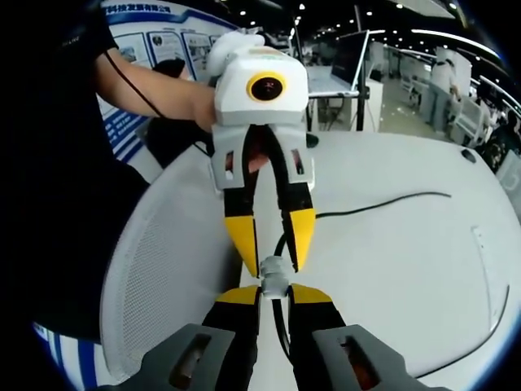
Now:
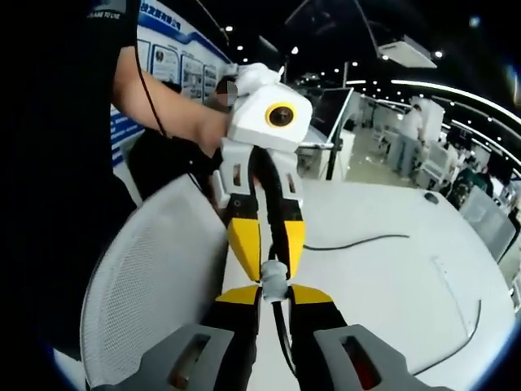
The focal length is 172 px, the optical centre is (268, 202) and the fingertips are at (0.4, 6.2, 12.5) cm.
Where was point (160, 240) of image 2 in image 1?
[174, 222]
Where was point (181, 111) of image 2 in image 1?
[176, 93]
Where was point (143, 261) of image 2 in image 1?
[158, 245]
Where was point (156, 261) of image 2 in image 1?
[171, 244]
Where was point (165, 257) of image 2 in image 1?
[180, 239]
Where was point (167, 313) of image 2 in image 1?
[184, 299]
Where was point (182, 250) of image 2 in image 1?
[198, 229]
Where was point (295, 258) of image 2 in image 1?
[301, 251]
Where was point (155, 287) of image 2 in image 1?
[172, 272]
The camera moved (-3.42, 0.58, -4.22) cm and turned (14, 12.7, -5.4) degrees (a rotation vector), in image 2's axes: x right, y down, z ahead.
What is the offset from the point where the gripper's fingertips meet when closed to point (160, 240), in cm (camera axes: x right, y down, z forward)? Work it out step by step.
Match in image 1: (174, 222)
Lens distortion: too large to triangulate
Depth ~ 25.7 cm
Right of the camera ~ -19.0 cm
Down from the camera ~ 6.7 cm
From the fingertips = (right, down, depth) - fingertips = (-19.0, 6.7, 25.7) - (0.4, 6.2, 12.5) = (-19.4, 0.5, 13.2) cm
Between the fingers? no
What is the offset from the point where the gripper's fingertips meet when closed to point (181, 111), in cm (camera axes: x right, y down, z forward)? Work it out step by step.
Match in image 1: (176, 93)
Lens distortion: too large to triangulate
Depth ~ 21.9 cm
Right of the camera ~ -13.6 cm
Down from the camera ~ -14.5 cm
From the fingertips = (right, down, depth) - fingertips = (-13.6, -14.5, 21.9) - (0.4, 6.2, 12.5) = (-14.0, -20.7, 9.4) cm
Between the fingers? no
